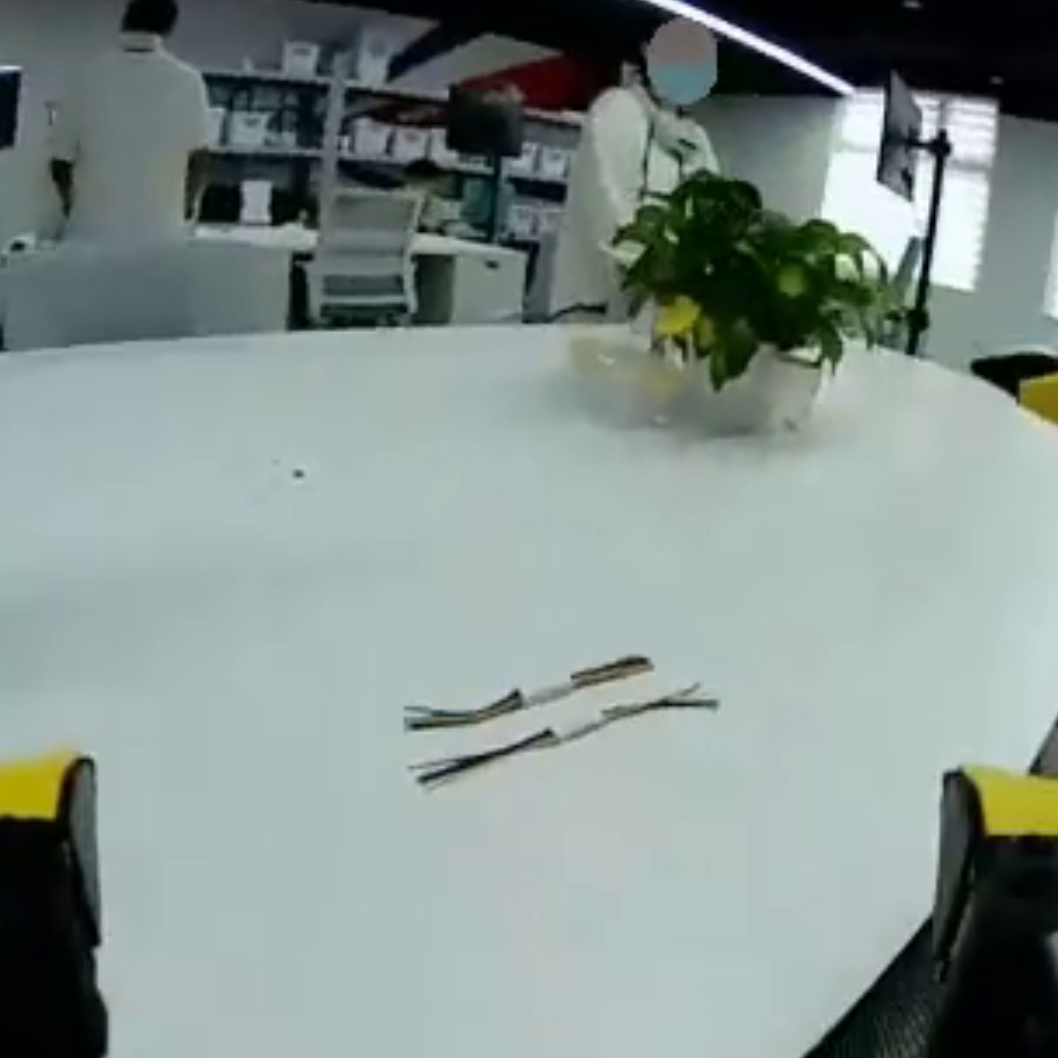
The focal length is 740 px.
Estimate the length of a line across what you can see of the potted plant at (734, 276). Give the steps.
Actual size ≈ 31.0 cm
Endpoints: (658, 200), (828, 370)
Apparent size = √((828 − 658)² + (370 − 200)²) = 240 px
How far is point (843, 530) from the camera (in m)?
0.674
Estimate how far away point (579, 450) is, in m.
0.812
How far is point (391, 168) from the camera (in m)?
5.589
